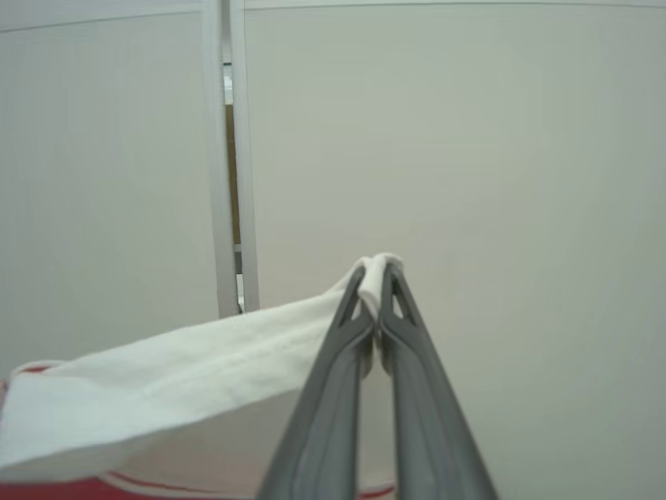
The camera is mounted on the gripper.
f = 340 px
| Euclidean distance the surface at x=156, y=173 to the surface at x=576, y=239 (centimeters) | 91.3 |
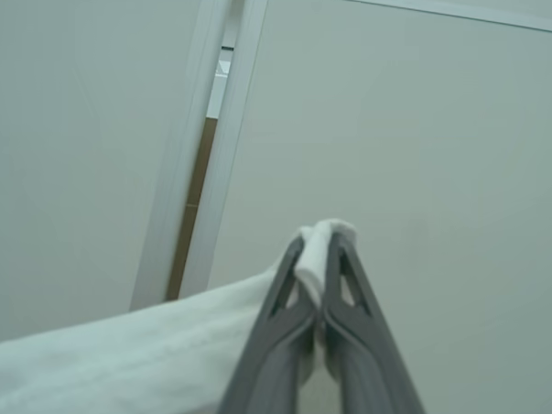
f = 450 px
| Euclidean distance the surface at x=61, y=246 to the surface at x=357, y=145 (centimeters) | 40.4 |
